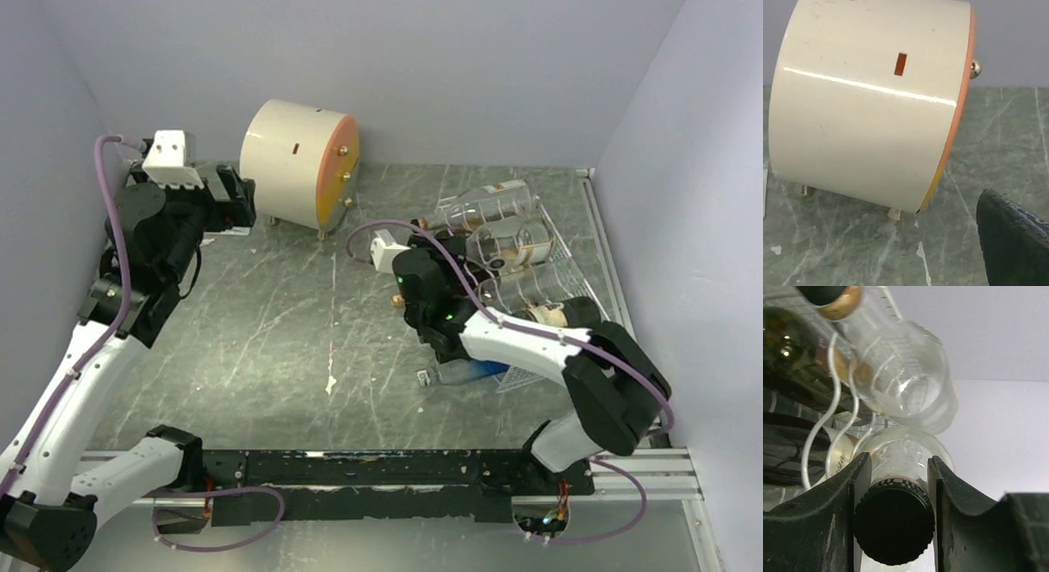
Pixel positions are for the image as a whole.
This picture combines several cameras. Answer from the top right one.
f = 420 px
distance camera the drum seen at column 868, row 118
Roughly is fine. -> 37 centimeters
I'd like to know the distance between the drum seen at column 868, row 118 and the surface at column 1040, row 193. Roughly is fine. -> 35 centimeters
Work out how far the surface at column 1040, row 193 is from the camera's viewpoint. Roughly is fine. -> 63 centimeters
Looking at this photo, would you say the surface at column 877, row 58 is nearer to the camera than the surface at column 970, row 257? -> yes
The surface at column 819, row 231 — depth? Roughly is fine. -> 51 centimeters
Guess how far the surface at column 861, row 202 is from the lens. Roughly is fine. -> 55 centimeters
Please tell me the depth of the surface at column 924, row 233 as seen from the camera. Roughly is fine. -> 55 centimeters
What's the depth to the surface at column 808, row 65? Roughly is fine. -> 36 centimeters
